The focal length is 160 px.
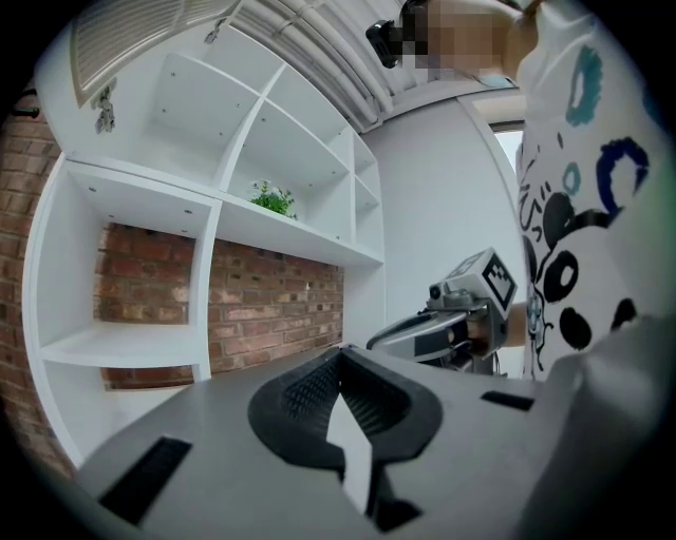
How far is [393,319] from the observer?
101.3cm

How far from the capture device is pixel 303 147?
449 millimetres

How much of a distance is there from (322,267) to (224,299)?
0.512 m

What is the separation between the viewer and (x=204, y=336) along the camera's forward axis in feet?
0.613

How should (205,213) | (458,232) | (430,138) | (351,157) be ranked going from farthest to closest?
(430,138), (458,232), (351,157), (205,213)

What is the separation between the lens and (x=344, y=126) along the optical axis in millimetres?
621

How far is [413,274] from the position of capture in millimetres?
970

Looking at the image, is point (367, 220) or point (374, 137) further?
point (374, 137)

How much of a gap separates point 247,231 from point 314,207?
36.7cm

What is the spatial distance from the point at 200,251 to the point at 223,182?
0.402 feet

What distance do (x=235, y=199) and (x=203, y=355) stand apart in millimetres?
260

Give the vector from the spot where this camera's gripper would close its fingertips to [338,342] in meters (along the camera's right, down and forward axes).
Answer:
(-0.002, 0.389, 0.818)

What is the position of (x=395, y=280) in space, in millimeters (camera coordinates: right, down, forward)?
(391, 67, 1038)

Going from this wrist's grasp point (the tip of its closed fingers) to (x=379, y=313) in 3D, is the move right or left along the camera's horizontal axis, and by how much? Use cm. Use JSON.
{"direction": "right", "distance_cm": 20.0}

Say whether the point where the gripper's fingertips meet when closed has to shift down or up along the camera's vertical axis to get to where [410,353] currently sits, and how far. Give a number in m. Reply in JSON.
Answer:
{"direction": "down", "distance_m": 0.023}

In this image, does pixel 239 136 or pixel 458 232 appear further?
pixel 458 232

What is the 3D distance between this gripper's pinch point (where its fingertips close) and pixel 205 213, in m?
0.301

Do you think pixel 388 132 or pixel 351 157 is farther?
pixel 388 132

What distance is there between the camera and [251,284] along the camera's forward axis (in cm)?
54.7

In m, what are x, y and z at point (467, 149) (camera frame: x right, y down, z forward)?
(0.928, -0.868, 0.786)

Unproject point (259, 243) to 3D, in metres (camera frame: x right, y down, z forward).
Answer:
(-0.247, -0.086, 0.473)

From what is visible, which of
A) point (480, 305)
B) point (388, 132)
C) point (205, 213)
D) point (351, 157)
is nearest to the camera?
point (480, 305)

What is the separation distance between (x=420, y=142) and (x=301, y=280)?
4.586 ft

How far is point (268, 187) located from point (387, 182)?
3.401 ft

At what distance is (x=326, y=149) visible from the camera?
0.465 metres

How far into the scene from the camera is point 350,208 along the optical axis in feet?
1.835

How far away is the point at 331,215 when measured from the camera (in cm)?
60.5
